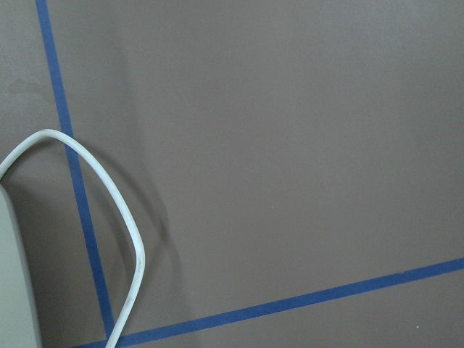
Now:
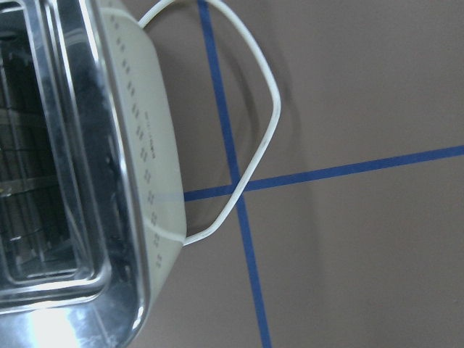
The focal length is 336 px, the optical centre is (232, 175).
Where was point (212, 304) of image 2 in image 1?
out of view
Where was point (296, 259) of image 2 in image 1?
out of view
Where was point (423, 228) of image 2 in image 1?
out of view
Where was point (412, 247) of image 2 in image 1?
out of view
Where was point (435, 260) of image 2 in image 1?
out of view
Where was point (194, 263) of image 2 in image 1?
out of view
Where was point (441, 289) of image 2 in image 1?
out of view
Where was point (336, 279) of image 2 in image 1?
out of view
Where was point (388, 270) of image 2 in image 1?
out of view
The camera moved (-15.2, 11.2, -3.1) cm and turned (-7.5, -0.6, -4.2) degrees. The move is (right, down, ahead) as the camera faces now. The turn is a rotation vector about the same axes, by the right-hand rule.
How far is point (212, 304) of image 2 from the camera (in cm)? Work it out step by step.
Same point in image 1: out of view, so can't triangulate
Depth: about 37.8 cm
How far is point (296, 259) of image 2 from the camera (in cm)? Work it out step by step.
Same point in image 1: out of view, so can't triangulate
Depth: about 36.8 cm
